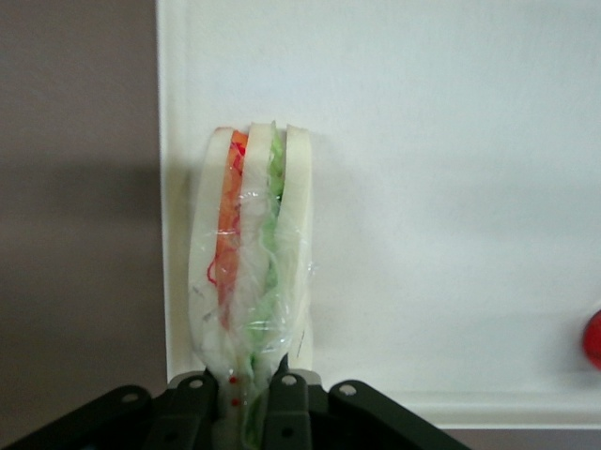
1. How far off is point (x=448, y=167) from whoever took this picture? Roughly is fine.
approx. 201 millimeters
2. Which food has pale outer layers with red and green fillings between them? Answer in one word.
Sandwich
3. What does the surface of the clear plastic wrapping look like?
It is shiny and crinkled, with a few small red marks near the gripper.
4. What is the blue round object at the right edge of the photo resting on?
The round object is red, not blue; it's on the white tray.
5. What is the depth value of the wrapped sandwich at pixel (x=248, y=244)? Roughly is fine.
approx. 134 millimeters
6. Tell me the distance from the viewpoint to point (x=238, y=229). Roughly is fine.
approx. 137 millimeters
